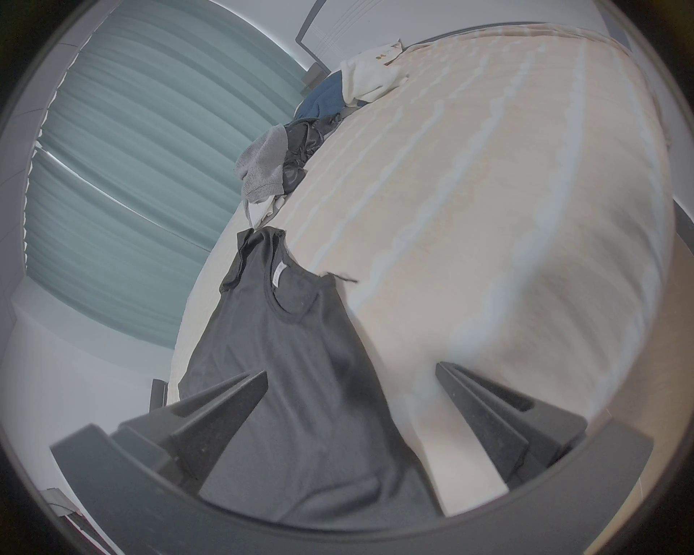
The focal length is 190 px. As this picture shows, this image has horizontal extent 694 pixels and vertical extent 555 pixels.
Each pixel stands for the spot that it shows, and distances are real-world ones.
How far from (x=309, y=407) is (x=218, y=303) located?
371mm

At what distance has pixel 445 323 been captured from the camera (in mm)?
91

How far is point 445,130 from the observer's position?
0.147m

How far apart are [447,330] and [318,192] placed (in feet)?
0.840

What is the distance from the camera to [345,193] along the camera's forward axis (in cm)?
21.5

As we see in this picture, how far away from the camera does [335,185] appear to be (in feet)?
0.798

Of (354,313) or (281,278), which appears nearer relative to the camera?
(354,313)

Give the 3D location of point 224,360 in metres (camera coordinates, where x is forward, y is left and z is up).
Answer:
(0.251, 0.193, -0.130)

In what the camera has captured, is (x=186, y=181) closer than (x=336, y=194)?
No

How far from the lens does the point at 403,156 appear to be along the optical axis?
0.173 metres

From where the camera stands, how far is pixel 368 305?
0.426 feet

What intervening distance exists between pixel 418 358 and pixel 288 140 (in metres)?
0.494

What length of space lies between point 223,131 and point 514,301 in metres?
1.739

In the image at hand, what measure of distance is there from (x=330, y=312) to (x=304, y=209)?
19.6cm

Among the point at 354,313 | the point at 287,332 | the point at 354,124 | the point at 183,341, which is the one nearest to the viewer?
the point at 354,313

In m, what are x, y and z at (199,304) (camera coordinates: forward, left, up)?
(0.654, 0.610, -0.108)

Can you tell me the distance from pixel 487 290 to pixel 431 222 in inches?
2.39

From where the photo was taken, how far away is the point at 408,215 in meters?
0.139

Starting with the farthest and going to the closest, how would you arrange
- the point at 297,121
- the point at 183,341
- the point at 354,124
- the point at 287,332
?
the point at 183,341 > the point at 297,121 > the point at 354,124 > the point at 287,332

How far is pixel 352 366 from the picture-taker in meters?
0.111

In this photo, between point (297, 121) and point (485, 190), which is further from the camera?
point (297, 121)

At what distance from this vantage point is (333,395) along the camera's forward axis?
111 mm

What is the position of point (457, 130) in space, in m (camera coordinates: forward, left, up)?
(0.137, -0.108, 0.144)
